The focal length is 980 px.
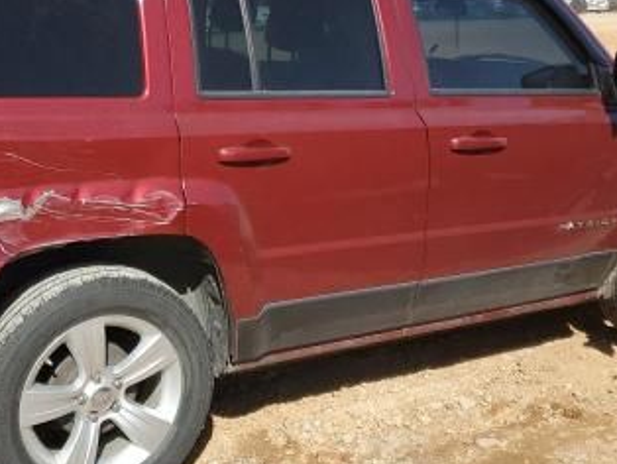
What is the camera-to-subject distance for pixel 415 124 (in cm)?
364

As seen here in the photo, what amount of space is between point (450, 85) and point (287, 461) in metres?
1.56

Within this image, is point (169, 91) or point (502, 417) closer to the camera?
point (169, 91)

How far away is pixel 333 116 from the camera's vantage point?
11.4 ft

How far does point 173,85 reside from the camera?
316 cm

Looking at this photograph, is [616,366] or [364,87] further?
[616,366]

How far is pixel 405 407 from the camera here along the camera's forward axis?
13.5 feet

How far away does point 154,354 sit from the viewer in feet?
10.6

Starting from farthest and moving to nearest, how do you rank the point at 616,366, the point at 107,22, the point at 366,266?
the point at 616,366
the point at 366,266
the point at 107,22

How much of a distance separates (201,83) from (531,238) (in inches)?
63.9

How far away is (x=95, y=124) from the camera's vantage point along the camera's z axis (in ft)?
9.88

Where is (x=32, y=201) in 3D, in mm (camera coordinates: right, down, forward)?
(-827, -91, 2918)

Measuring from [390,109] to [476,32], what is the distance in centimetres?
65

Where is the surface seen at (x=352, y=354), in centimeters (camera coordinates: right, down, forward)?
(21, 58, 467)

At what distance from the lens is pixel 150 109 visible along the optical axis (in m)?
3.11

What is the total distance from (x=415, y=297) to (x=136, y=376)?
1.18 m

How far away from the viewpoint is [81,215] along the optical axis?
2.99 m

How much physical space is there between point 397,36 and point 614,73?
1.09m

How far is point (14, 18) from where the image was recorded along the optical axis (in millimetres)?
2939

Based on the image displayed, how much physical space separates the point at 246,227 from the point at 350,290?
1.79ft

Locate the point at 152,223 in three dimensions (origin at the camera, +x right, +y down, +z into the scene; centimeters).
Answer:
(-50, -3, 311)

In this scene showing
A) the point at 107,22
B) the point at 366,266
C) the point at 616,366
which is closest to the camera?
the point at 107,22

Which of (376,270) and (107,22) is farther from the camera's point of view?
(376,270)
